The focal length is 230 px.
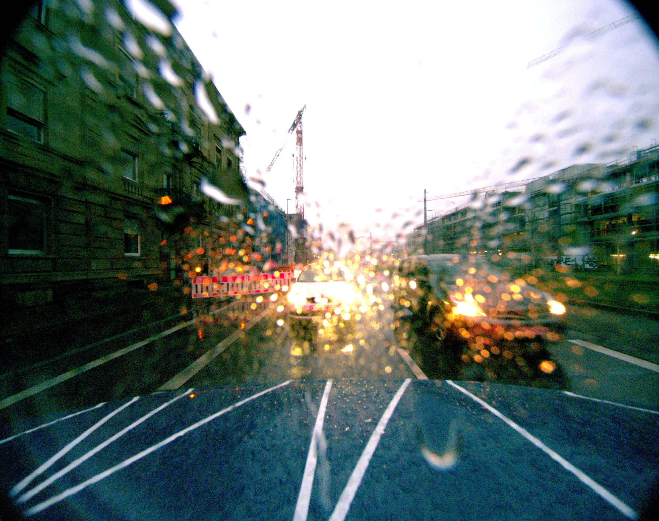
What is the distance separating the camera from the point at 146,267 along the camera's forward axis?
11610 millimetres

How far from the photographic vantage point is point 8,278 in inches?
267

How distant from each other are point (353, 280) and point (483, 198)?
82.2 metres

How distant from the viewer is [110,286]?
381 inches

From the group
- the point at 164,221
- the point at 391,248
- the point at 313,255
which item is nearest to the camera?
the point at 164,221

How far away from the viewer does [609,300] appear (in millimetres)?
8977

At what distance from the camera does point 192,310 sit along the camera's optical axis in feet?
30.0

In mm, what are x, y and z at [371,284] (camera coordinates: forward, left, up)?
(15005, -2623, -1394)

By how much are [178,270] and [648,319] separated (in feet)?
58.5

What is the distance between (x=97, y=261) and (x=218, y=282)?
4607 millimetres

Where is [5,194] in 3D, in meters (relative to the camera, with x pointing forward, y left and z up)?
(6.83, 9.59, 2.02)

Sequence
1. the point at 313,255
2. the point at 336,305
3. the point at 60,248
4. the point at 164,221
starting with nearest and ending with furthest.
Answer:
the point at 336,305, the point at 60,248, the point at 164,221, the point at 313,255

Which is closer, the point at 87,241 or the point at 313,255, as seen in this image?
the point at 87,241

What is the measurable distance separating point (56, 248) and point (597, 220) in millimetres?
63710

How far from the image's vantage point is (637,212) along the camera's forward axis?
115 feet

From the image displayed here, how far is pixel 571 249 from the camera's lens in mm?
45192

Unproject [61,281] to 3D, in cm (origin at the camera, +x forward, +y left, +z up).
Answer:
(806, 938, -65)

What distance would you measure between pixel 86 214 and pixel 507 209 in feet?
263

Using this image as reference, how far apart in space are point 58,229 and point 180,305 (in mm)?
4600

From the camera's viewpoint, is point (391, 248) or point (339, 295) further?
point (391, 248)

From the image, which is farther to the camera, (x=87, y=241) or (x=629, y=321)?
(x=87, y=241)

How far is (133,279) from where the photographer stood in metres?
10.9

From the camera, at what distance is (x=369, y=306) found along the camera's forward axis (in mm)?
8268
